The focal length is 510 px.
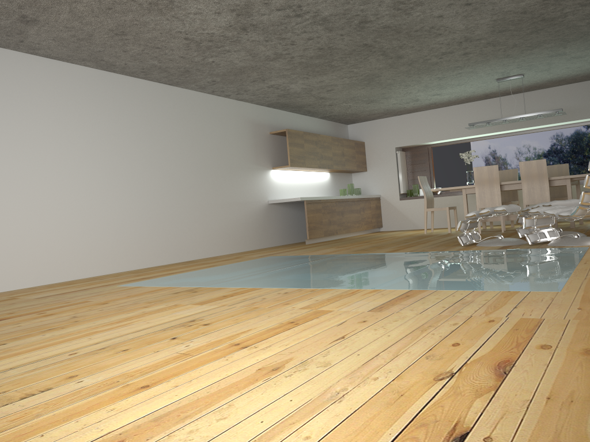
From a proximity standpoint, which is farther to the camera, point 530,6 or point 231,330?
point 530,6

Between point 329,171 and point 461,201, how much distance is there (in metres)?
2.71

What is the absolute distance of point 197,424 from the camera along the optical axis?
1325 millimetres

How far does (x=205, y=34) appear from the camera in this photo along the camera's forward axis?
17.3ft

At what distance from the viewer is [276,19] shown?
503cm

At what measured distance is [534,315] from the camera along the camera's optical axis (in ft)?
7.27

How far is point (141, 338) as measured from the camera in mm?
2397

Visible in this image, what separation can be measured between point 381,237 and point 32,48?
6012 millimetres

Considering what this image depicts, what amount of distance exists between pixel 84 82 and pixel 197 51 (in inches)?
55.0

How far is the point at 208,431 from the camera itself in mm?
1274

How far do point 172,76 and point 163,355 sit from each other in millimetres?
5271

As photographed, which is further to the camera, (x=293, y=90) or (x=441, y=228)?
(x=441, y=228)

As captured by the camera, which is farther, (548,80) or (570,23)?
(548,80)

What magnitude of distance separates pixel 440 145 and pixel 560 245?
20.0 ft

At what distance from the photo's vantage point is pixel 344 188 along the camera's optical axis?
11.2 metres

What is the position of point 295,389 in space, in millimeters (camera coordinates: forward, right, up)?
(1524, 3, -550)

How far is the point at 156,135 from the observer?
22.3ft

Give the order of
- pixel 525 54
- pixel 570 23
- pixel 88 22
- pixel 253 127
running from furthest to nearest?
pixel 253 127, pixel 525 54, pixel 570 23, pixel 88 22

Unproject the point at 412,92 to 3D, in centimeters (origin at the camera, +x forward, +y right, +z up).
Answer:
(876, 201, 195)

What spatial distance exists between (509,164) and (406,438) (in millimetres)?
9929

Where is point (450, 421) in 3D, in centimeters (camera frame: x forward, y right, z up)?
(122, 37, -51)

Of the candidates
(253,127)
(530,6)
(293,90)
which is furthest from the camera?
(253,127)

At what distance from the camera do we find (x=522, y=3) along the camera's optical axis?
16.8 feet
